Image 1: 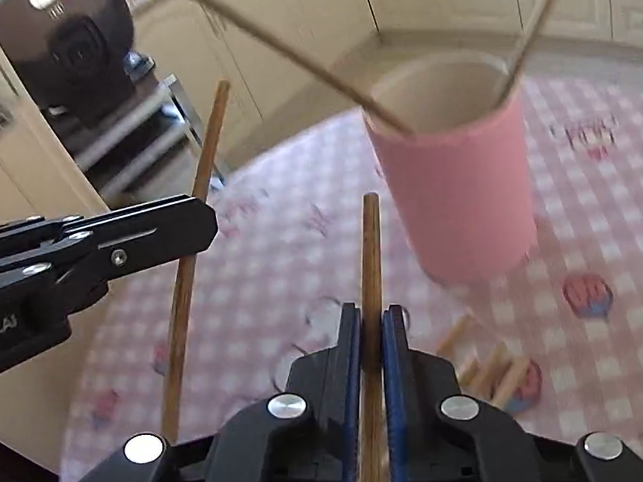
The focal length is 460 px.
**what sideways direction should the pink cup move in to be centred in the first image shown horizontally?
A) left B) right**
A

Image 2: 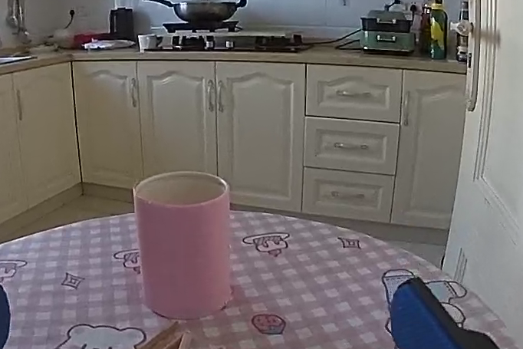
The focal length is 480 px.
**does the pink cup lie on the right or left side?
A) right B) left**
B

